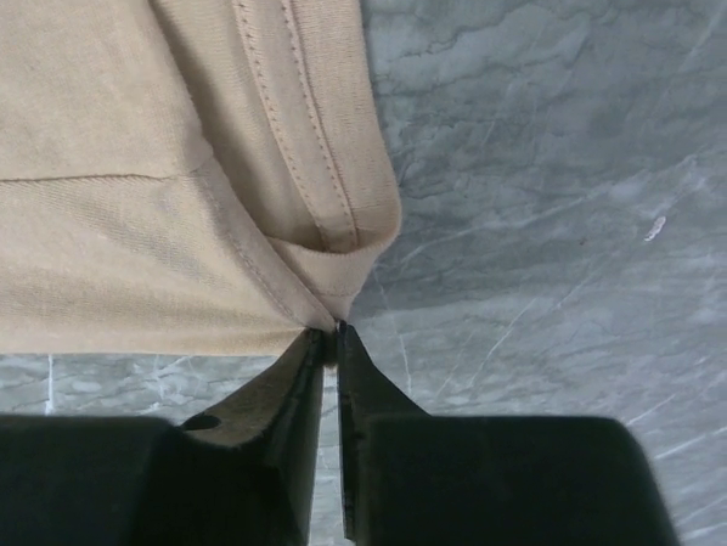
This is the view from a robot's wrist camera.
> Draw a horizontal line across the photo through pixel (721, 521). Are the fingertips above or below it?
Above.
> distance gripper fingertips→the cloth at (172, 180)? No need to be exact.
Around 6 cm.
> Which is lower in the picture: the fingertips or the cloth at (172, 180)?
The fingertips.
